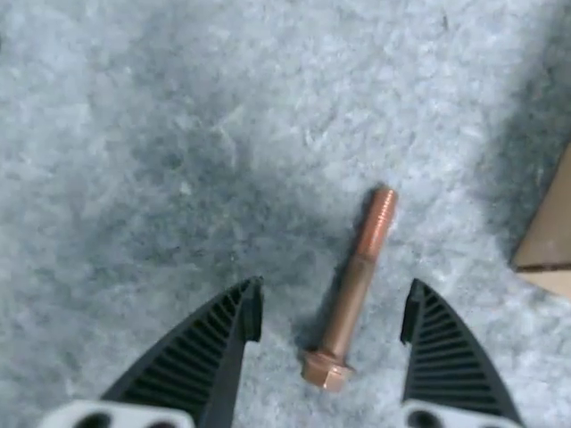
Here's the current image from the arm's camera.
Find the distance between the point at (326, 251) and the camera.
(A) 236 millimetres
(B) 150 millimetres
(B) 150 millimetres
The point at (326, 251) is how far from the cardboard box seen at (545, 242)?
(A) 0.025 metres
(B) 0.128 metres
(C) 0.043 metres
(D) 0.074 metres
(D) 0.074 metres
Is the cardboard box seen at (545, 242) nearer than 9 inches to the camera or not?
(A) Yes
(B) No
(A) Yes
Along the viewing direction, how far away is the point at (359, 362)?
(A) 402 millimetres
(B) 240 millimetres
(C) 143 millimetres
(C) 143 millimetres
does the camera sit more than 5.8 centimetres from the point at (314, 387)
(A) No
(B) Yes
(B) Yes
